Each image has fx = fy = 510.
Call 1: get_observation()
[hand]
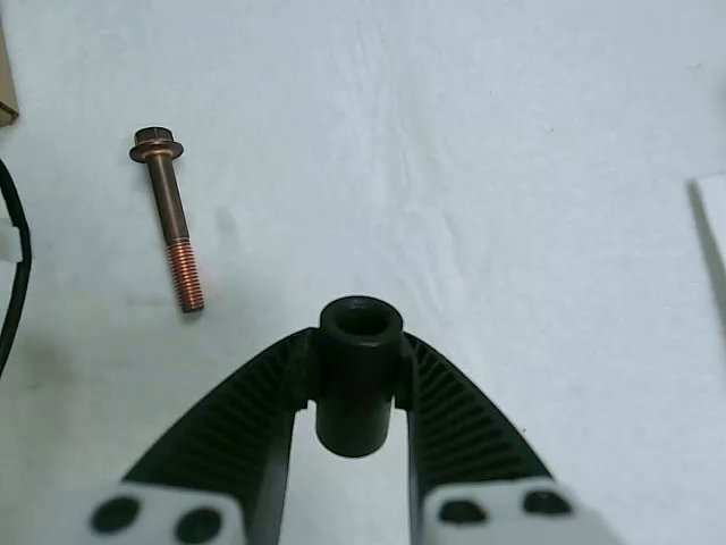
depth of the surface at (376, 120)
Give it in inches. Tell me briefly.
Maybe 8.1 inches.
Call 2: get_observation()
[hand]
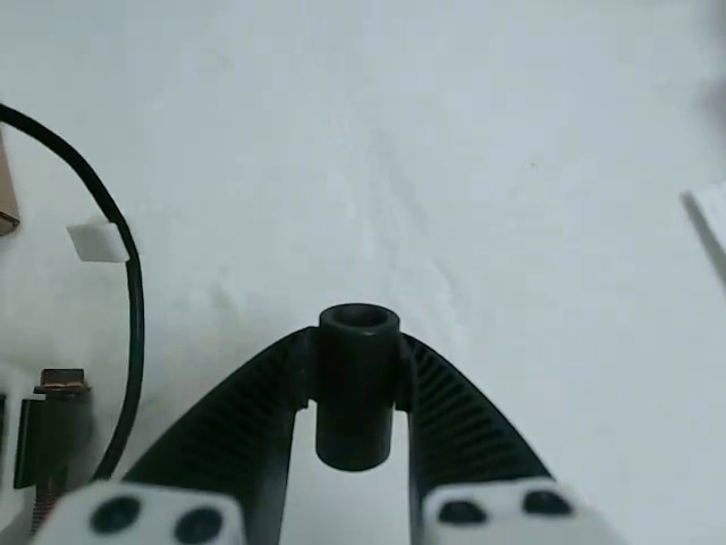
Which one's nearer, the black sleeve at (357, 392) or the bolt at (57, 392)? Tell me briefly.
The black sleeve, it seems.
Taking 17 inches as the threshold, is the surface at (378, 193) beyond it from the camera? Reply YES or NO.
NO.
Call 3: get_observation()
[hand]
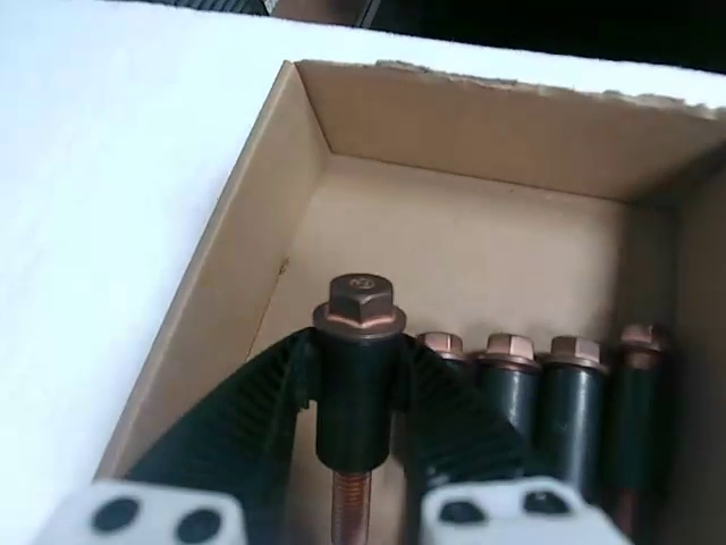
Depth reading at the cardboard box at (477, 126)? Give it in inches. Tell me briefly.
7.2 inches from the camera.
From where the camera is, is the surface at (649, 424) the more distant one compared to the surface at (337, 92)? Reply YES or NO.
NO.
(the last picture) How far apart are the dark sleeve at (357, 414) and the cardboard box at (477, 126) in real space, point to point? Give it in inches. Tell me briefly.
~4.4 inches
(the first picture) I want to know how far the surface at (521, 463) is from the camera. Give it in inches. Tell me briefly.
It's 3.4 inches away.
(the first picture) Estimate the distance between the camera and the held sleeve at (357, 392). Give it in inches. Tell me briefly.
The held sleeve at (357, 392) sits about 4.9 inches away.
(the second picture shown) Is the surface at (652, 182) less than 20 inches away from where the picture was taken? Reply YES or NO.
YES.
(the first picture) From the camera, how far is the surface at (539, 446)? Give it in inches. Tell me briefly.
Roughly 7.5 inches.
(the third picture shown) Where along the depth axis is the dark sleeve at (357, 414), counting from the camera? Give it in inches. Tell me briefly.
Maybe 4.9 inches.
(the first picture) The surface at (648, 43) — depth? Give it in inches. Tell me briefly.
Looks like 8.0 inches.
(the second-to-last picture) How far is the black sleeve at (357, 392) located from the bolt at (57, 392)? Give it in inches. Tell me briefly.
About 5.3 inches, straight-line.
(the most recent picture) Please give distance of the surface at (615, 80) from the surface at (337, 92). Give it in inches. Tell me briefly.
Looks like 4.9 inches.
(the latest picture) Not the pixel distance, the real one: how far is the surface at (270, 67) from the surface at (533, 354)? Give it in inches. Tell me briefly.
Close to 7.1 inches.
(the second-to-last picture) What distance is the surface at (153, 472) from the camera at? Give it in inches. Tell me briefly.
Around 3.2 inches.
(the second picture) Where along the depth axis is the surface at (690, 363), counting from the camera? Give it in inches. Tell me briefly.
Approximately 7.0 inches.
